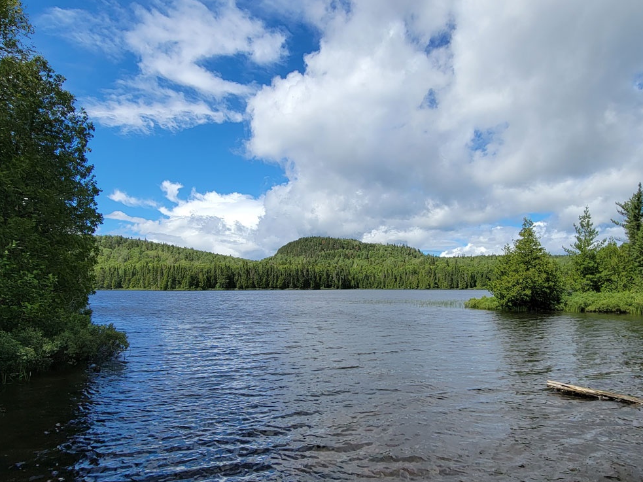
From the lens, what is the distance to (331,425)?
13532 mm

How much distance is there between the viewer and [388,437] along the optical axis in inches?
488

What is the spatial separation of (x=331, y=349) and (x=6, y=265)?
2012 centimetres

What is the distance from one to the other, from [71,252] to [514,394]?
26.0m

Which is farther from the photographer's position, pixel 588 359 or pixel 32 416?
pixel 588 359

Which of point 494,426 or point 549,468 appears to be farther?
point 494,426

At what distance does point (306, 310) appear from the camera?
69506 millimetres

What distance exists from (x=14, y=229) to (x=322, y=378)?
56.7ft

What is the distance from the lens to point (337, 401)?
53.3 feet

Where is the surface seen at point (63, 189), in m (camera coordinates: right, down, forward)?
(-15.68, -3.09, 23.64)

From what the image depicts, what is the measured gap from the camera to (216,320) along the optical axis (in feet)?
172

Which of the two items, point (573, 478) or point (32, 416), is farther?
point (32, 416)

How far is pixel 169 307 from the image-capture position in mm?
77013

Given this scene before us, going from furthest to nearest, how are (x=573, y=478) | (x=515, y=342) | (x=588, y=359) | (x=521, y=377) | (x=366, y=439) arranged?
(x=515, y=342)
(x=588, y=359)
(x=521, y=377)
(x=366, y=439)
(x=573, y=478)

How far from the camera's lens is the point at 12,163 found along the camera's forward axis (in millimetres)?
20226

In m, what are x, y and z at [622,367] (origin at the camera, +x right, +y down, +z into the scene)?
(17.13, 7.23, 20.99)

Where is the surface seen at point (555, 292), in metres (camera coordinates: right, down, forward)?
(35.67, 7.81, 56.74)

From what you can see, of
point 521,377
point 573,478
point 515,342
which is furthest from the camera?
point 515,342

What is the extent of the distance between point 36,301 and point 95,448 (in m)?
11.1

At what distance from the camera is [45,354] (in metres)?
20.4

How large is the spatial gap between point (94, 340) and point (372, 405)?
58.4 feet

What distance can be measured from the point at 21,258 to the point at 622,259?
248 ft

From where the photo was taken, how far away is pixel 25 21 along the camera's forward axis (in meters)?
22.6
